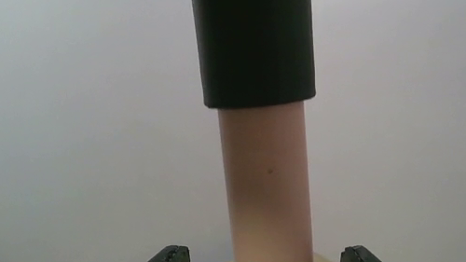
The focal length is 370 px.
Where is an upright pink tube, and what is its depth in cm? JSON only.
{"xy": [267, 235], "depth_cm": 7.7}
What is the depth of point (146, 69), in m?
0.702
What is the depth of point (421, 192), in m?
0.554
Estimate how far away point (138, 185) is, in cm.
71.9
